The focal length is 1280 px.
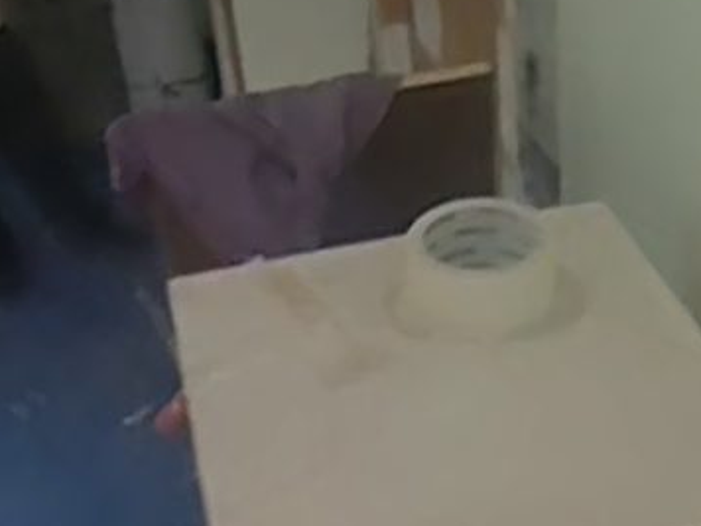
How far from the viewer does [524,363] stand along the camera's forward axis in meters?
0.808

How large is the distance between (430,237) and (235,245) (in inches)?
11.08

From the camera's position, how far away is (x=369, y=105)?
1.126 meters

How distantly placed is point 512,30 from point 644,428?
25.75 inches

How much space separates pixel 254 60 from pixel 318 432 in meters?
1.636

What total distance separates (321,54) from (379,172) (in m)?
0.941

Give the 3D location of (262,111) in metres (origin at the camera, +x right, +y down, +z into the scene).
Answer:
(-0.077, -0.134, 1.125)

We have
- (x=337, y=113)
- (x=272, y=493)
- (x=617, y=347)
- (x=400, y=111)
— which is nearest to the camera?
(x=272, y=493)

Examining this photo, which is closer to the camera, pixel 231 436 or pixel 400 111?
pixel 231 436

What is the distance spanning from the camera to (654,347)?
2.643 feet

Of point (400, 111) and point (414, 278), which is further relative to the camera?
point (400, 111)

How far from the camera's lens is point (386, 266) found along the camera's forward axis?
87.5cm

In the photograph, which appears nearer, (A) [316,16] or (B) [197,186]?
(B) [197,186]

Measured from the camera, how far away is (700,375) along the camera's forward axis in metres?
0.788

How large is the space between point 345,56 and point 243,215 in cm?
122.0

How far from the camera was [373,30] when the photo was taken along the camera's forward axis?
2.215 m

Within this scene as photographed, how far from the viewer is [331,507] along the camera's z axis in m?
0.721

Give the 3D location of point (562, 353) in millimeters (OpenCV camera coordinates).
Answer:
(134, 57, 811)

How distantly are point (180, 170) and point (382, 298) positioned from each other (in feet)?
1.108

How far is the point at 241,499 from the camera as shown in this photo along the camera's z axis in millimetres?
714

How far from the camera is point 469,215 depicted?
865mm

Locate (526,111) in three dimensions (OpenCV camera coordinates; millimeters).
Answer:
(183, -158, 1331)

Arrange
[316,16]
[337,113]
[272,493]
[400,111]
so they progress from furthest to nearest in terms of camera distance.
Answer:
[316,16] → [400,111] → [337,113] → [272,493]
